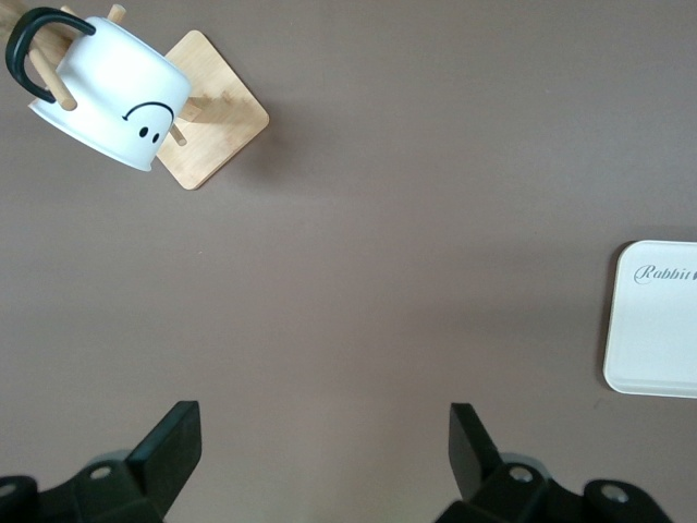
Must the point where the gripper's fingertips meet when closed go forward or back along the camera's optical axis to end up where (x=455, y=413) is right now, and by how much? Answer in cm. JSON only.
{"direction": "back", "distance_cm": 2.6}

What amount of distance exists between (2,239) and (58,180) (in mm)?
132

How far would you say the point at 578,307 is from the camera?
1.968 feet

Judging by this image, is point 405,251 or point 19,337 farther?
point 19,337

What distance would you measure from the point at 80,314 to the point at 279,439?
36.8 centimetres

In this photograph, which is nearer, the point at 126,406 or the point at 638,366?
the point at 638,366

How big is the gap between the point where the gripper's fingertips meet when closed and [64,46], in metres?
0.351

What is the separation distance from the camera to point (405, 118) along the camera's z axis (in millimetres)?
581

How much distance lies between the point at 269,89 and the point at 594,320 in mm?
565

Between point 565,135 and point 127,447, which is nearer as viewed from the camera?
point 565,135

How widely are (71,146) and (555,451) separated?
855mm

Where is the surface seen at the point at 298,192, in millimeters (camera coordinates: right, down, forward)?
(-76, -106, 605)

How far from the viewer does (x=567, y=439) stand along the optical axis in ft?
2.058

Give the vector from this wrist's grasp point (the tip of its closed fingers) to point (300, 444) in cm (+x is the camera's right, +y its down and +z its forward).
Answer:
(-7.1, 21.6, 49.4)

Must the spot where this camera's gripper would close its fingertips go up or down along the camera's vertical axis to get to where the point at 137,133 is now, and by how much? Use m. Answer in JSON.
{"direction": "up", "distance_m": 0.169}

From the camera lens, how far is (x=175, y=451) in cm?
13.0

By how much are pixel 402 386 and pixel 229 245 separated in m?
0.332

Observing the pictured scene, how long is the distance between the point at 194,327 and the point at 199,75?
0.364 m

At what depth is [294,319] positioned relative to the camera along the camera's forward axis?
63.1 centimetres

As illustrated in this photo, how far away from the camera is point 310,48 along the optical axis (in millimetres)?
577

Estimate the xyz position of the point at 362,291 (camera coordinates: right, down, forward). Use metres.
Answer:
(0.015, 0.037, 0.618)

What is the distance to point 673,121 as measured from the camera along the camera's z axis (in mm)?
558

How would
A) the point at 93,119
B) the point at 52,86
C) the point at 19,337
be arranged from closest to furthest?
1. the point at 52,86
2. the point at 93,119
3. the point at 19,337

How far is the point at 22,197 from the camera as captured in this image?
63.4 cm

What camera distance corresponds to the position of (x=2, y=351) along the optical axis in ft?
2.199

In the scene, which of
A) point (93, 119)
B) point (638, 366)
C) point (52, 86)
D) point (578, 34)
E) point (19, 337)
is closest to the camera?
point (52, 86)

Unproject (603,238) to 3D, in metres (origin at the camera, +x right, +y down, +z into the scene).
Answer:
(0.351, -0.039, 0.585)
